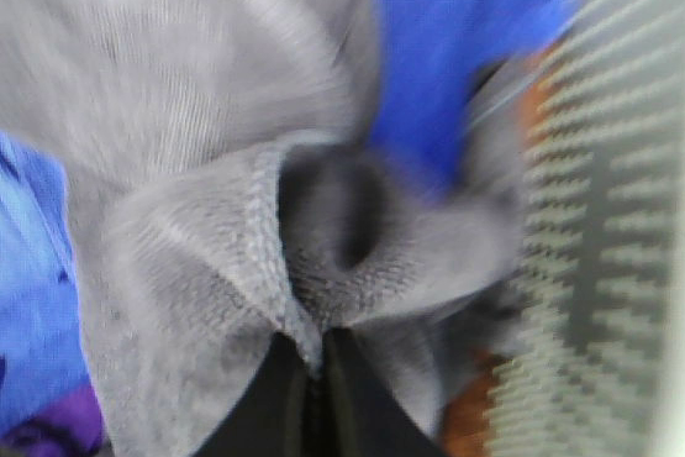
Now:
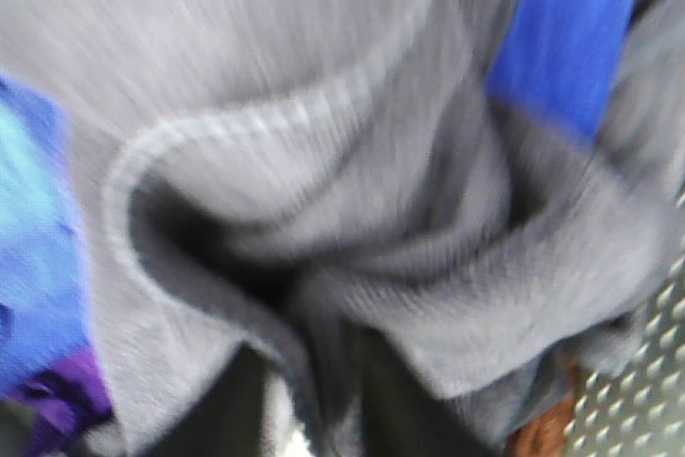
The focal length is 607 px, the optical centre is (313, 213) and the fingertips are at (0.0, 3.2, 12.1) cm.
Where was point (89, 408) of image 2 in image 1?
[74, 448]
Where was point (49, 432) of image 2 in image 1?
out of view
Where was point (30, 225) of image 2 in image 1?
[28, 281]
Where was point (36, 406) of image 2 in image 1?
[24, 452]
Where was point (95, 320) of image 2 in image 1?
[87, 348]
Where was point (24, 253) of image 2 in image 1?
[20, 307]
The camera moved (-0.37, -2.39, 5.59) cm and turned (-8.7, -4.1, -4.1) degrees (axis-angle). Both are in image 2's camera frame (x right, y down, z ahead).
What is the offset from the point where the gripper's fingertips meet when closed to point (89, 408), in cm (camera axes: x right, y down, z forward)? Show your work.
Match in image 1: (74, 448)
Lens distortion: small
With the camera's turn undone = (74, 448) rotated by (8.7, 4.1, 4.1) degrees = (120, 328)
Shift in y = 328 - 408 = -80 px
Pixels from centre = 328 - 213 = 115 px
Depth = (focal length * move down - pixels from centre * move ahead) / shift = (607 * (-2.39) - 115 * 5.59) / (-80) = (-1450.73 - 642.85) / (-80) = -2093.58 / (-80) = 26.2 cm
Right of the camera ~ -9.5 cm
Down from the camera ~ 8.3 cm
Offset = (right, down, depth) - fingertips = (-9.5, 8.3, 26.2) - (0.0, 3.2, 12.1) = (-9.5, 5.1, 14.1) cm
If I closed now, would that point be between the fingertips? no
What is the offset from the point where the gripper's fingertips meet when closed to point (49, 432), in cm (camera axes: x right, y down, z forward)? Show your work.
Match in image 1: out of view, so can't triangulate
Depth by eye ~ 26.6 cm
Right of the camera ~ -11.4 cm
Down from the camera ~ 9.5 cm
Offset = (right, down, depth) - fingertips = (-11.4, 9.5, 26.6) - (0.0, 3.2, 12.1) = (-11.4, 6.3, 14.5) cm
If I closed now, would that point be between the fingertips? no
